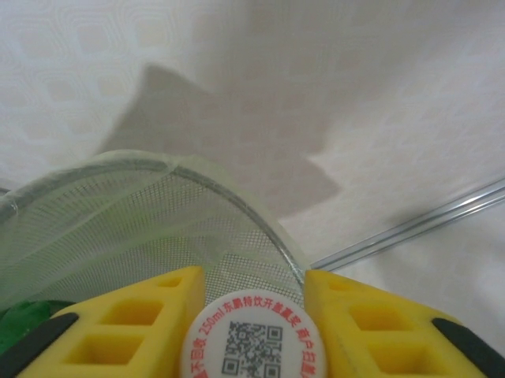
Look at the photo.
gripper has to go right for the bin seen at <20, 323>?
no
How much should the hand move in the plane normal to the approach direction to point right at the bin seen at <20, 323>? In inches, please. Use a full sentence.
To line the gripper up with the bin seen at <20, 323> in its own frame, it should move 9.2 inches to the left and 7.6 inches down.
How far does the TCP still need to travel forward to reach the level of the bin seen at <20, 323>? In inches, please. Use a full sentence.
Along the tool axis, the bin seen at <20, 323> sits beyond the tool tip by 4.9 inches.
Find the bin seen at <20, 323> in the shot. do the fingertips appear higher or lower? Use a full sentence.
The fingertips are higher in the shot.
